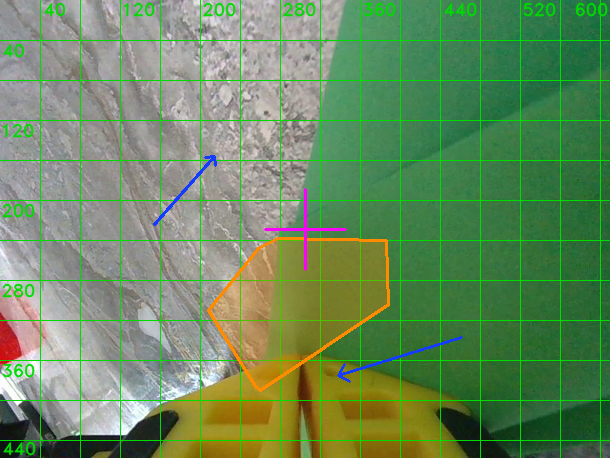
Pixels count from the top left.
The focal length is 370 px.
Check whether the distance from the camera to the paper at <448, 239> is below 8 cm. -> Yes
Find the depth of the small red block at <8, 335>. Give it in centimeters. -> 35.2 cm
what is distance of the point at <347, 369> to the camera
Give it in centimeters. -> 7.9 cm
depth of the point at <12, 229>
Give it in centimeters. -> 22.8 cm
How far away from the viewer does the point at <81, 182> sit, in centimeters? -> 14.1 cm
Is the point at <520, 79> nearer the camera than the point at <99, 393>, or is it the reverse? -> The point at <520, 79>
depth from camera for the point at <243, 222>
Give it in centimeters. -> 8.9 cm
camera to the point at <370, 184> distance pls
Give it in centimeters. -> 6.6 cm
